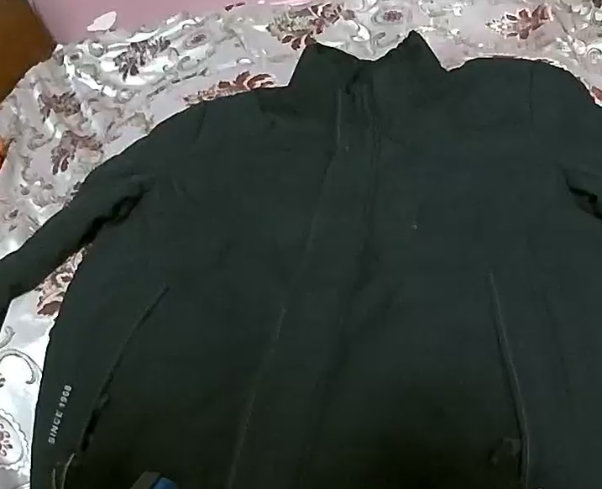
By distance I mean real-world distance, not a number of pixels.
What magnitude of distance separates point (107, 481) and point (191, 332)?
0.457 ft

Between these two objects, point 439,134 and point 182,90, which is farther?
point 182,90

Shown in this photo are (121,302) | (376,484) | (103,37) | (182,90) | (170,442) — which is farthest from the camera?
(103,37)

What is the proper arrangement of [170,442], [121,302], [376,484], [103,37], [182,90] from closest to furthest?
[376,484], [170,442], [121,302], [182,90], [103,37]

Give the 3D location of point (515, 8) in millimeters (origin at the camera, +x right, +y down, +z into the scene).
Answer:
(415, -508, 938)

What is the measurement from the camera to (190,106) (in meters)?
0.736

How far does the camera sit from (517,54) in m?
0.787

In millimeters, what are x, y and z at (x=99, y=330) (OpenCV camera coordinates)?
(-181, 69, 434)

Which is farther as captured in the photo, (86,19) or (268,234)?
(86,19)

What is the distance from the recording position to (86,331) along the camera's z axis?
0.437 m

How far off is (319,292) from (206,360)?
106 millimetres

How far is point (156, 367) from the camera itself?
1.294ft

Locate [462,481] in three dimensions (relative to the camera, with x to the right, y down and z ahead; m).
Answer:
(0.086, 0.129, 0.253)

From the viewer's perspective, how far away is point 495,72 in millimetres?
550

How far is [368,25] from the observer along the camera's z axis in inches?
37.61

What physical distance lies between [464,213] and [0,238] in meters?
0.752

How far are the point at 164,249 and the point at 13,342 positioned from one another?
7.25 inches

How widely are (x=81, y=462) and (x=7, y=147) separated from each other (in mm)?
984

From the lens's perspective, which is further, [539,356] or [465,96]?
[465,96]

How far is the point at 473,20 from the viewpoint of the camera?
3.018ft

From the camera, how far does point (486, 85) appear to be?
0.544m

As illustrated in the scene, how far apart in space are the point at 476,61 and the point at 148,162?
1.335 ft

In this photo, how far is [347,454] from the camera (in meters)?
0.294
